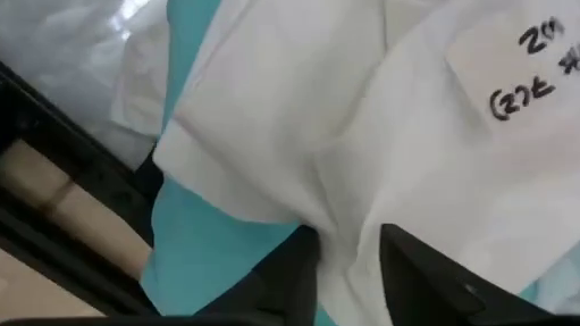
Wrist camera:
As the crow flies, the surface at (494, 286) to the surface at (311, 250) is 1.5 inches.
Along the camera's viewing axis, the surface at (463, 40) is 5.5 inches out.
Relative to the camera, the surface at (311, 250) sits at a depth of 3.3 inches.
The distance between the camera and the surface at (300, 283) comes out to 2.7 inches.
In this photo, of the surface at (67, 170) and the surface at (402, 294), the more distant one is the surface at (67, 170).
The surface at (494, 286) sits 2.5 inches from the camera.
Along the camera's viewing axis, the surface at (522, 109) is 5.7 inches out.
